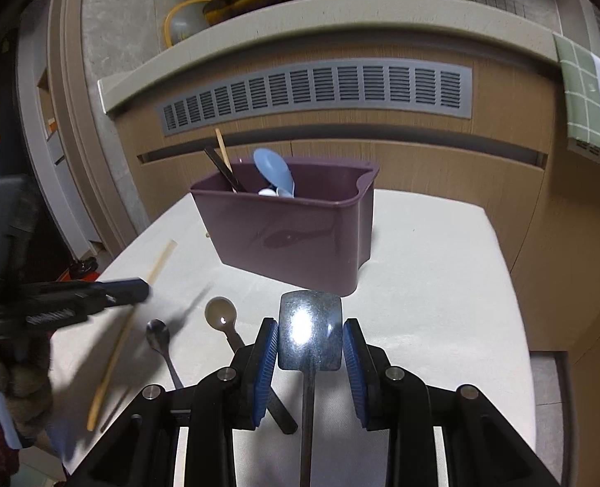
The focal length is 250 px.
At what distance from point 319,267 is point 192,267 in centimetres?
18.5

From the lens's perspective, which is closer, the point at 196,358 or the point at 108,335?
the point at 196,358

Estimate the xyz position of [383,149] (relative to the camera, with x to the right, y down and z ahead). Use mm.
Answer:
(129, -150, 364)

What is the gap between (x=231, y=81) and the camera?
372 millimetres

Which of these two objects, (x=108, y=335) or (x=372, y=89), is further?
(x=372, y=89)

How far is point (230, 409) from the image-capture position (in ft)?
0.212

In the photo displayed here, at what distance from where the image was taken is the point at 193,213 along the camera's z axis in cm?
45.3

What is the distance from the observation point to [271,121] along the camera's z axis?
0.399 meters

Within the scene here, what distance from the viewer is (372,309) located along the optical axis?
0.739 feet

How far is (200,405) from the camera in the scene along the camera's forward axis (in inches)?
2.34

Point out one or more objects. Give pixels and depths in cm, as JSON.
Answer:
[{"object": "purple caddy", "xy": [286, 232], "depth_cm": 22.0}, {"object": "flat metal spoon", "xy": [310, 331], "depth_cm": 11.7}]

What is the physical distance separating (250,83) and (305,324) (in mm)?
407

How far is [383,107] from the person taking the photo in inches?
12.74

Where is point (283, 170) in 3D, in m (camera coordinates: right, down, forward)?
(-0.017, -0.074, 0.249)

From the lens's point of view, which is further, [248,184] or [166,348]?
[248,184]

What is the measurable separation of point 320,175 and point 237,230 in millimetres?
102

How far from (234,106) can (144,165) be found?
0.340 meters

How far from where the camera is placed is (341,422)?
0.478 feet
